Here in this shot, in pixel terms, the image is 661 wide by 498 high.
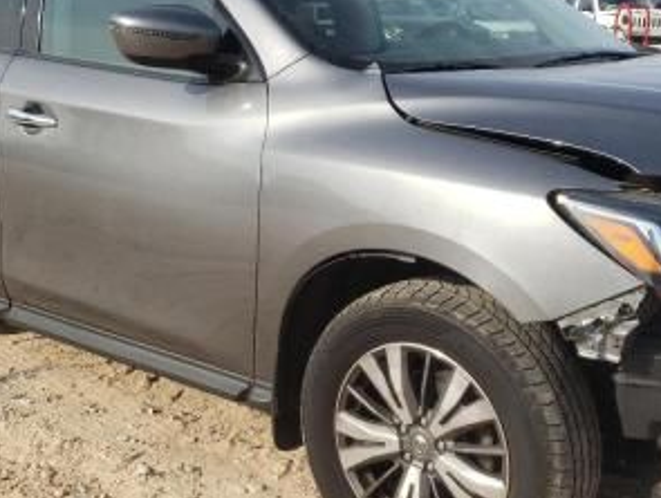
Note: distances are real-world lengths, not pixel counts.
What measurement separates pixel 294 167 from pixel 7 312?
1589 millimetres

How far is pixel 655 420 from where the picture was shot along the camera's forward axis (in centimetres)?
257

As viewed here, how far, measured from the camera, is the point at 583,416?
2669mm

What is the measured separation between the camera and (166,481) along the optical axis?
3744 millimetres

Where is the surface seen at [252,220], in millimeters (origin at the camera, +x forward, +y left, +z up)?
(3201, 215, 77)

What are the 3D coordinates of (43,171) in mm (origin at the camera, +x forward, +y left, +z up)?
(3772, 923, 249)

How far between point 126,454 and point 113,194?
950 mm

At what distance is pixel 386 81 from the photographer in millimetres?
3074

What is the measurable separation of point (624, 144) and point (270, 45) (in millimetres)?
1092

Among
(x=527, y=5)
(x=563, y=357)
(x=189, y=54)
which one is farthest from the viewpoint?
(x=527, y=5)

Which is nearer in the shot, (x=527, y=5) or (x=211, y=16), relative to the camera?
(x=211, y=16)

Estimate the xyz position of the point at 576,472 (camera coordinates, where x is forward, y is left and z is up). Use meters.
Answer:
(2.67, -0.58, -0.52)

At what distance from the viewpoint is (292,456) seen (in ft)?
12.9

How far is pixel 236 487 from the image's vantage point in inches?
145

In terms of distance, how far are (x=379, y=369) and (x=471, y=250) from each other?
460 mm

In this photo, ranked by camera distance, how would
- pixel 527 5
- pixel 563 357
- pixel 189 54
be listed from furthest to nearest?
pixel 527 5 > pixel 189 54 > pixel 563 357

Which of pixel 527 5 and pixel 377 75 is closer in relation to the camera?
pixel 377 75

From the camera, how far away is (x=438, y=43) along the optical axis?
347 cm

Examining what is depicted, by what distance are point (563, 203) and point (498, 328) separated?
34 cm

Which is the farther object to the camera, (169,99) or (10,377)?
(10,377)

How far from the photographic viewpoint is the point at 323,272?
10.1ft

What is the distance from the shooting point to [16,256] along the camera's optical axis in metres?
4.00

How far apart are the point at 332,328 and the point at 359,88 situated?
64 cm
